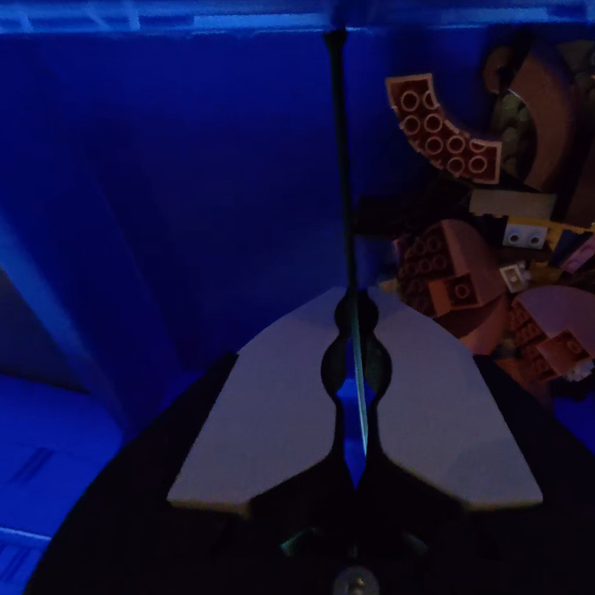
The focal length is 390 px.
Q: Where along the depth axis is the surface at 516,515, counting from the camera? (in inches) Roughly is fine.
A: 2 inches
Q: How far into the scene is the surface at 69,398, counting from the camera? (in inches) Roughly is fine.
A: 12 inches
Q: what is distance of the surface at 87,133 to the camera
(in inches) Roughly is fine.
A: 7 inches
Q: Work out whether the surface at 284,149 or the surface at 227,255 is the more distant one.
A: the surface at 227,255
